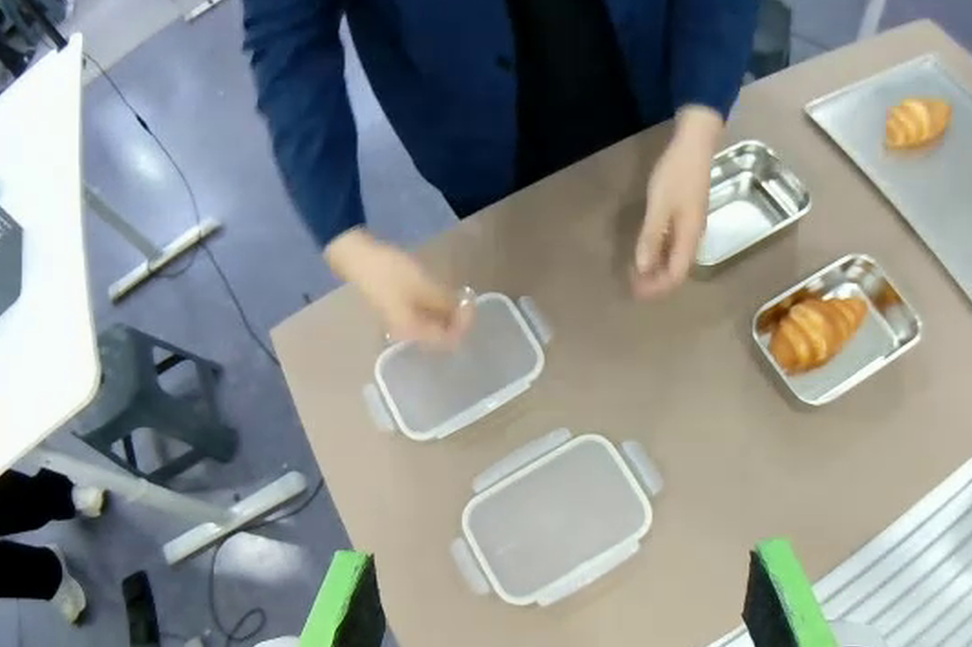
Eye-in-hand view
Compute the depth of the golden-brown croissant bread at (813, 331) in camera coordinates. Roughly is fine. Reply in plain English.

70 centimeters from the camera.

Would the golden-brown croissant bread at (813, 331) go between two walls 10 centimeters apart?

Yep.

